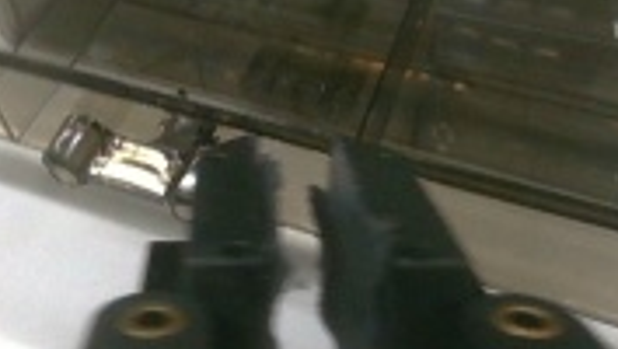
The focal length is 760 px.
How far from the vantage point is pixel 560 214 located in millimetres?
111

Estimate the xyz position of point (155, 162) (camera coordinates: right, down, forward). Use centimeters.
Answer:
(-2.7, -0.2, 12.9)

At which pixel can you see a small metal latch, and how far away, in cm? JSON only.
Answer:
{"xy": [113, 155], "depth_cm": 13.4}

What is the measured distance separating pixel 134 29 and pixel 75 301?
0.087 metres

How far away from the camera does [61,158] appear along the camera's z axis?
0.431 feet

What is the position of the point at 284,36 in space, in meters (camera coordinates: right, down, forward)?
(-0.008, -0.039, 0.217)

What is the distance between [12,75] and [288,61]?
0.103 meters

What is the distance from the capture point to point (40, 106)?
0.453 ft

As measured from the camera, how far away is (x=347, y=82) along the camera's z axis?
220 millimetres

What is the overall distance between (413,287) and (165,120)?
0.052 m

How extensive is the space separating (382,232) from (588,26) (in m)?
0.124

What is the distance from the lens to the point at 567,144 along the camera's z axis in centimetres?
20.9

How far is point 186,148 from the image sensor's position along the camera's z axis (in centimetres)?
11.7

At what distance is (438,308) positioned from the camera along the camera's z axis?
77 mm

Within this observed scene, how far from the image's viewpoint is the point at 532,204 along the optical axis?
0.324ft
